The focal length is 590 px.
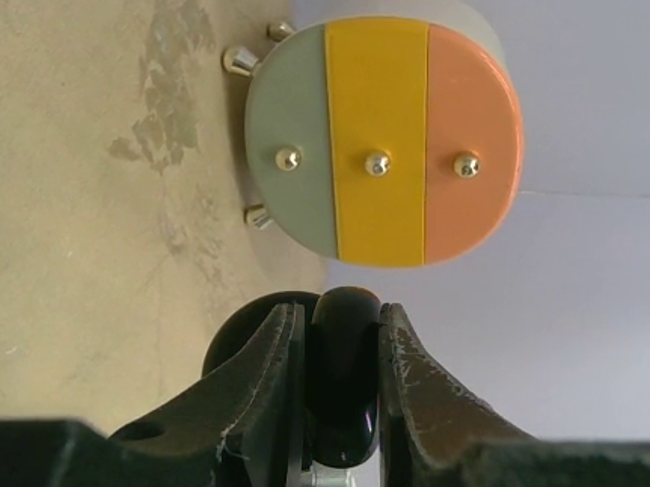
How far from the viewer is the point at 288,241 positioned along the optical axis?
28.51 inches

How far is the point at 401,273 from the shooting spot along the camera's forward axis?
36.96 inches

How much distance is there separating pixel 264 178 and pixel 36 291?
0.252 metres

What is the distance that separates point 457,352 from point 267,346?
79.8 centimetres

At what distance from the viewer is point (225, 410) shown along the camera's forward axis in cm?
8.3

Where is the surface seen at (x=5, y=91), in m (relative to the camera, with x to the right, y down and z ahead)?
(-0.146, -0.070, 0.276)

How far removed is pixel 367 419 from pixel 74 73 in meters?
0.271

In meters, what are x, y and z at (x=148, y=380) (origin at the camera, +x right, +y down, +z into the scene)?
(-0.122, 0.095, 0.422)

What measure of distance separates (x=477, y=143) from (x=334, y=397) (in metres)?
0.379

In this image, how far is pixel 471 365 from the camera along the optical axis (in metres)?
0.856

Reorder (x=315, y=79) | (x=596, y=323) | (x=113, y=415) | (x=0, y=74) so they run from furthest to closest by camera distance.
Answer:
(x=596, y=323), (x=315, y=79), (x=113, y=415), (x=0, y=74)

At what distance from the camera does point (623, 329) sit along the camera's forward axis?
2.772 feet

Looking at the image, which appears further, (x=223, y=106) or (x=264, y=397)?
(x=223, y=106)

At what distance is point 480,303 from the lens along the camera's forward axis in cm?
89.5

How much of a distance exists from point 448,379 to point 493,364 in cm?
80.6

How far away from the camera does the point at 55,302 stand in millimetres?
322

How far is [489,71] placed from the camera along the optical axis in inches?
17.21

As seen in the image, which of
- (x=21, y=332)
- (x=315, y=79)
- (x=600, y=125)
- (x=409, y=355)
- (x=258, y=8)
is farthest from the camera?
(x=600, y=125)

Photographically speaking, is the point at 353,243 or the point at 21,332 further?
the point at 353,243

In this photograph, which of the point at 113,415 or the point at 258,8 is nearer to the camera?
the point at 113,415

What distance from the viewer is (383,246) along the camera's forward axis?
539mm

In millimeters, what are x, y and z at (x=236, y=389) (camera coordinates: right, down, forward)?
(-13, 22, 91)

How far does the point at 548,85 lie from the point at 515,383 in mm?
421
